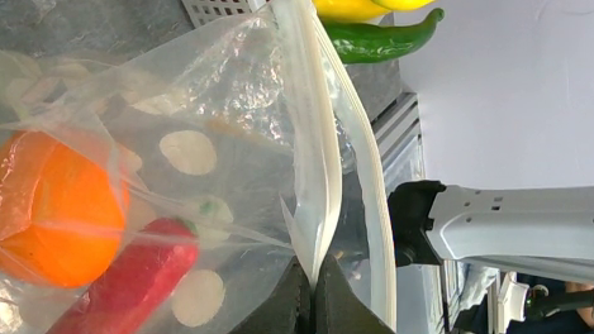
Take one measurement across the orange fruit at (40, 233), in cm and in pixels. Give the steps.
Actual span ≈ 6.2 cm
Edges: (18, 278), (80, 155)
Span in the image = √((80 - 18)² + (278 - 155)²) = 138 px
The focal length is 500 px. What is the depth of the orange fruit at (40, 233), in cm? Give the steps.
Depth = focal length × actual span / span in the image = 500 × 6.2 / 138 = 22.5 cm
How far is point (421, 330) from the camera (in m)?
0.96
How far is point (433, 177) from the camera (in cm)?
86.9
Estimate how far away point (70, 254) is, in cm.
22.2
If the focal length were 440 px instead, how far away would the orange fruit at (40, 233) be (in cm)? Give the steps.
Depth = focal length × actual span / span in the image = 440 × 6.2 / 138 = 19.8 cm
